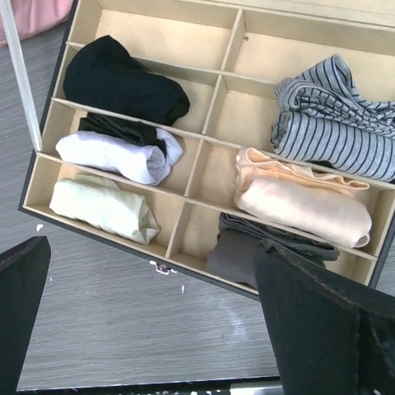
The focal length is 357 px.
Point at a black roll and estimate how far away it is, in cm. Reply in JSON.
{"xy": [123, 82], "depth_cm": 31.3}
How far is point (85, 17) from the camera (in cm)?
36.9
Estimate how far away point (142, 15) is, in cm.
37.7
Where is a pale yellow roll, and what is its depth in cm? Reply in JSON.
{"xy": [103, 206], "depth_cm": 34.5}
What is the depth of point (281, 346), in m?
0.117
